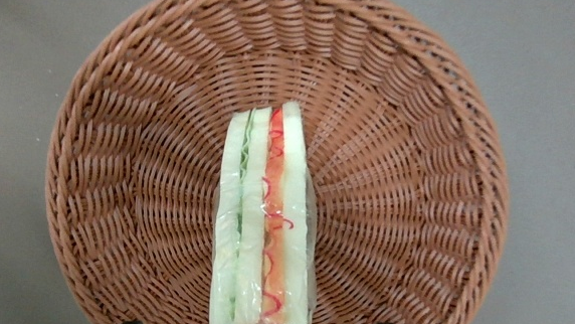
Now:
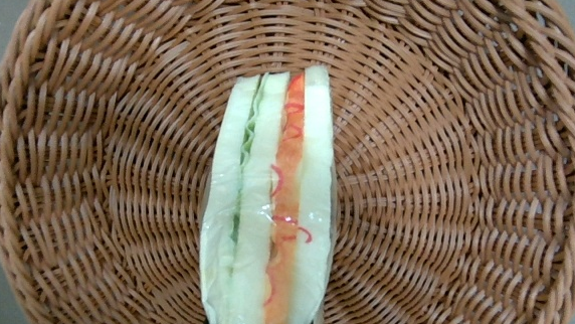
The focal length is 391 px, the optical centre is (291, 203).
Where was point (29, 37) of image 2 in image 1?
[83, 89]
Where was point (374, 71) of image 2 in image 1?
[339, 106]
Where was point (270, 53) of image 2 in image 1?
[260, 93]
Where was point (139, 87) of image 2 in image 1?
[159, 119]
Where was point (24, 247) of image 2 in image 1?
[74, 243]
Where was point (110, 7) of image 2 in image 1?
[140, 64]
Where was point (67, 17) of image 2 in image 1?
[110, 73]
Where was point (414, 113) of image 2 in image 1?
[370, 136]
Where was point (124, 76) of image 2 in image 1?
[147, 111]
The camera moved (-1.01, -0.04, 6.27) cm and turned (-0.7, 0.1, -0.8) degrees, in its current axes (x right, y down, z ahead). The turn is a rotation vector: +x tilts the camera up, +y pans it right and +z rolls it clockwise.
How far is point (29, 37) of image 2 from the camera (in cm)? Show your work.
In image 1: (83, 89)
Lens distortion: small
Without the rotation = (83, 89) rotated by (0.7, -0.1, 0.8) degrees = (83, 81)
Shift in x = 83 - 29 = 54 px
Pixels from centre = 83 - 291 = -208 px
Depth = (focal length × move right - pixels from centre × move ahead) / shift = (391 × (-1.01) - (-208) × 6.27) / 54 = (-394.91 - (-1304.16)) / 54 = 909.25 / 54 = 16.8 cm
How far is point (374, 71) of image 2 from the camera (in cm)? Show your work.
In image 1: (339, 106)
Lens distortion: small
Without the rotation = (339, 106) rotated by (0.7, -0.1, 0.8) degrees = (340, 102)
Shift in x = 340 - 374 = -34 px
Pixels from centre = 340 - 291 = 49 px
Depth = (focal length × move right - pixels from centre × move ahead) / shift = (391 × (-1.01) - 49 × 6.27) / (-34) = (-394.91 - 307.23) / (-34) = -702.14 / (-34) = 20.7 cm
